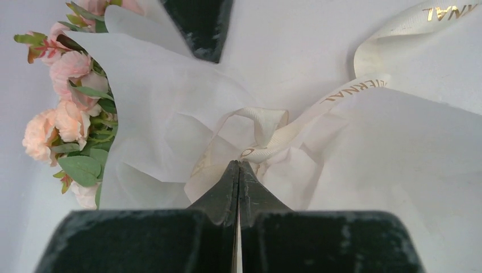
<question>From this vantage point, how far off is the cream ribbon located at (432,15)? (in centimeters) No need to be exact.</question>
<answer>19 centimeters</answer>
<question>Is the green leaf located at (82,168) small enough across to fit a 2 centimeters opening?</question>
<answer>no</answer>
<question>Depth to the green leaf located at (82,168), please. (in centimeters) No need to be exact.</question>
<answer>29 centimeters</answer>
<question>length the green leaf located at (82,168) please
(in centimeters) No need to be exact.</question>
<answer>4 centimeters</answer>
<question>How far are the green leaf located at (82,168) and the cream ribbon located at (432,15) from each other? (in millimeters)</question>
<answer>379 millimeters</answer>
